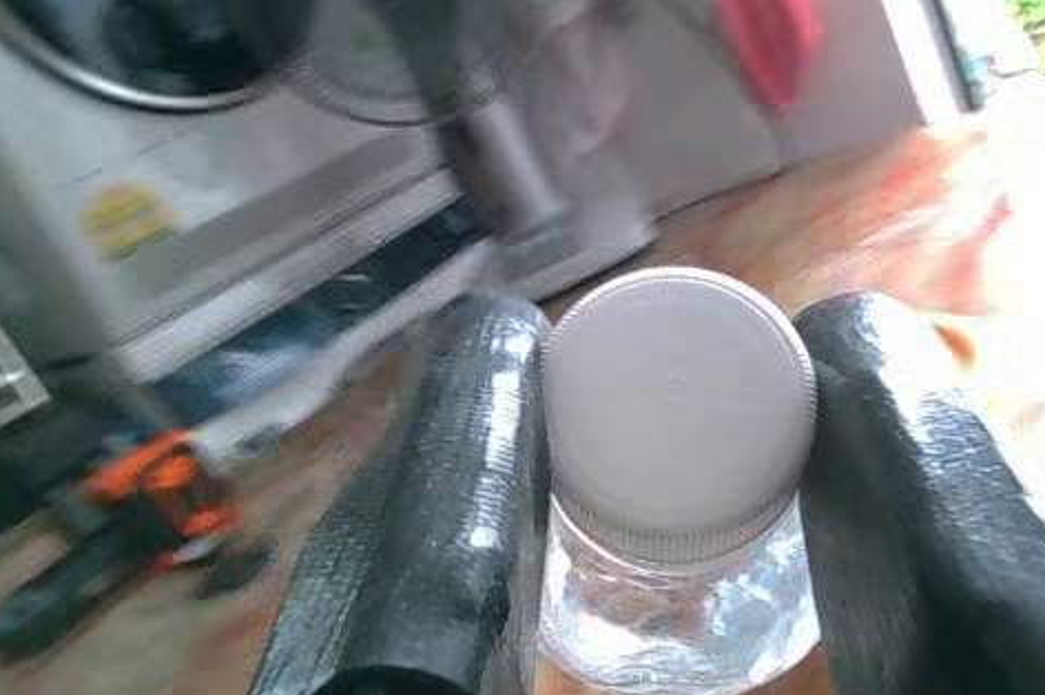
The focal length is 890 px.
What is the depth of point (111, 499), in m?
0.713
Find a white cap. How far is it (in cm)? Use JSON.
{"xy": [678, 375], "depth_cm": 8.7}
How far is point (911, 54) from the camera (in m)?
1.001
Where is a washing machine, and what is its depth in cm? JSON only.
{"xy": [187, 231], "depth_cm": 107.3}
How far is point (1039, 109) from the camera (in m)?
0.808
